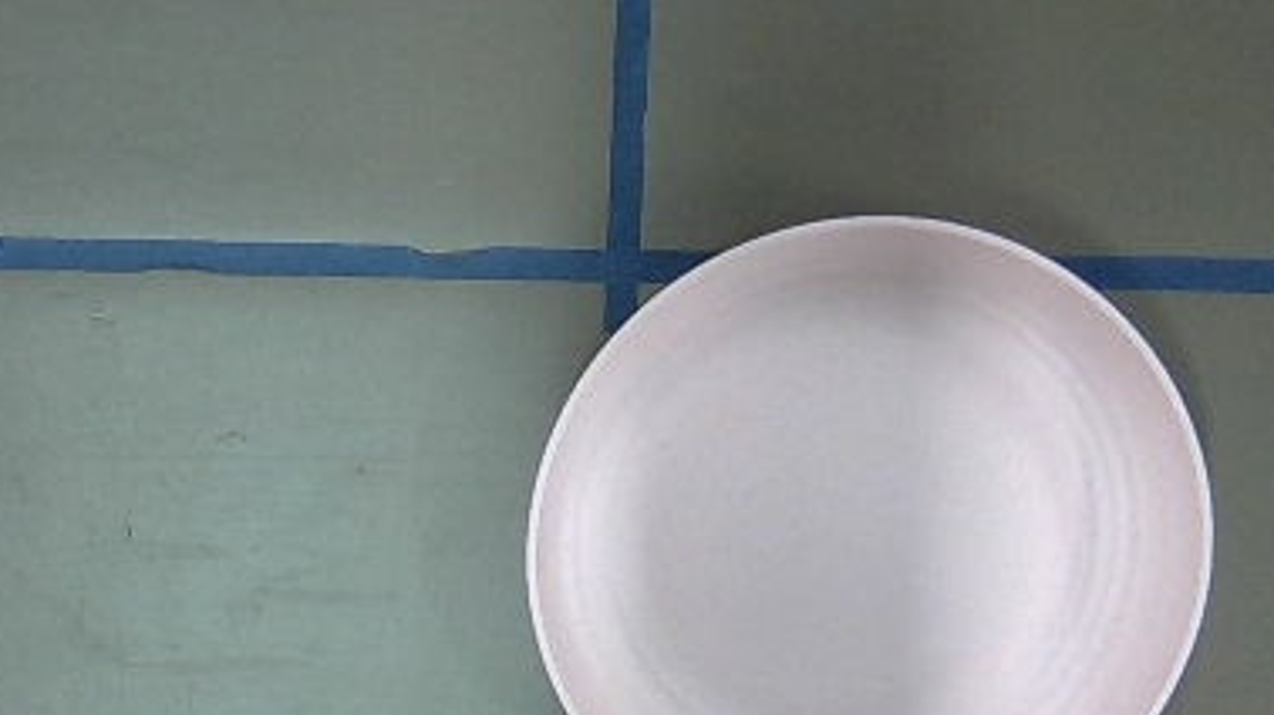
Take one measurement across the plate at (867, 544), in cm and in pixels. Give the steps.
Actual size ~ 19.9 cm
Edges: (527, 548), (1211, 548)
Apparent size = 1211 - 527 = 684 px
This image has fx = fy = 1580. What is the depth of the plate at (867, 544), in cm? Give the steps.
Depth = focal length * actual size / apparent size = 1580 * 19.9 / 684 = 46.0 cm
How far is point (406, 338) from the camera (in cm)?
48.0
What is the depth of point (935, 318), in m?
0.465
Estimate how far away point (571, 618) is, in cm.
47.8
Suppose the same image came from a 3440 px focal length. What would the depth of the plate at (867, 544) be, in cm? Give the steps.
Depth = focal length * actual size / apparent size = 3440 * 19.9 / 684 = 100.1 cm
